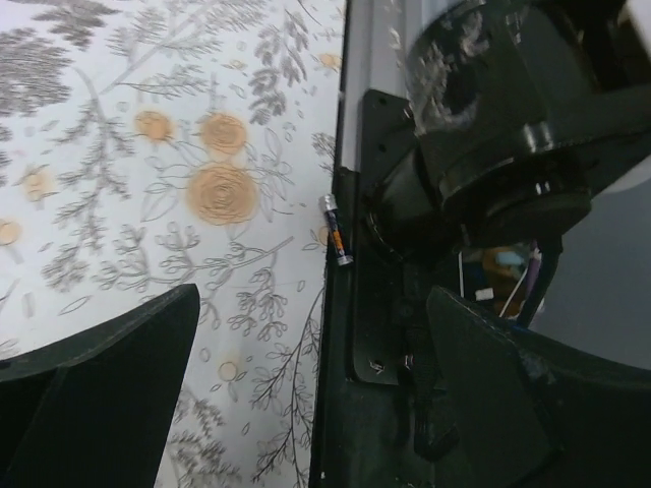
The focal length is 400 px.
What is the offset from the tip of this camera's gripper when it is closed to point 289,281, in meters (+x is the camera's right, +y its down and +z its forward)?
(-0.014, 0.000, 0.070)

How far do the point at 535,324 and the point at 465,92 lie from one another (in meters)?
0.189

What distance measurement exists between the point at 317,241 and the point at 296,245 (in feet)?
0.044

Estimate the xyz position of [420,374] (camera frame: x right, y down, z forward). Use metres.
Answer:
(0.057, 0.070, 0.219)

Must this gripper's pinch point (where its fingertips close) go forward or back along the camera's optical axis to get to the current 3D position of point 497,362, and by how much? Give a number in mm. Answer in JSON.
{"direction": "back", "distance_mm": 57}

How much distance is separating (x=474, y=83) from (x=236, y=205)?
139mm

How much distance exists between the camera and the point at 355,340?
215mm

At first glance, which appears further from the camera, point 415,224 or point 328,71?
point 328,71

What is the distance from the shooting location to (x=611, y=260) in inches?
11.89

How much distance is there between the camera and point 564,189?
128 millimetres

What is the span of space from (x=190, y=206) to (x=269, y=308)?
2.75 inches

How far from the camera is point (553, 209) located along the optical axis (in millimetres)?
130

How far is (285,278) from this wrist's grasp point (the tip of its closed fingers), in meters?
0.072

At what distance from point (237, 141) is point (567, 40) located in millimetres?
172

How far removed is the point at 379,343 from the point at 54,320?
16.0 cm

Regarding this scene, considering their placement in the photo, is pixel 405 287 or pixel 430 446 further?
pixel 405 287

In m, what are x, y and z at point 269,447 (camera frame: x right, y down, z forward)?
(-0.023, 0.094, 0.187)

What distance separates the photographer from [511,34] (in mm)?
130

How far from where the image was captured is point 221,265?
21.1cm

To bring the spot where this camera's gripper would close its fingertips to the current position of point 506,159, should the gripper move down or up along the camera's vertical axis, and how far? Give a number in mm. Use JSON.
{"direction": "up", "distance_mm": 45}

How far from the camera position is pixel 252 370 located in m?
0.197

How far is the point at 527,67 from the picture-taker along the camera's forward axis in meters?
0.125

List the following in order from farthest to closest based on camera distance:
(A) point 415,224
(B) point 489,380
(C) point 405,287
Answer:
(C) point 405,287 → (A) point 415,224 → (B) point 489,380

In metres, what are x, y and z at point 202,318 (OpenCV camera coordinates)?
(-0.057, 0.035, 0.199)

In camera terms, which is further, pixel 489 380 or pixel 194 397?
pixel 194 397

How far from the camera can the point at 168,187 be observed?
21.7cm

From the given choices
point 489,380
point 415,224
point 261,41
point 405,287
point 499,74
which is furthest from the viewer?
point 261,41
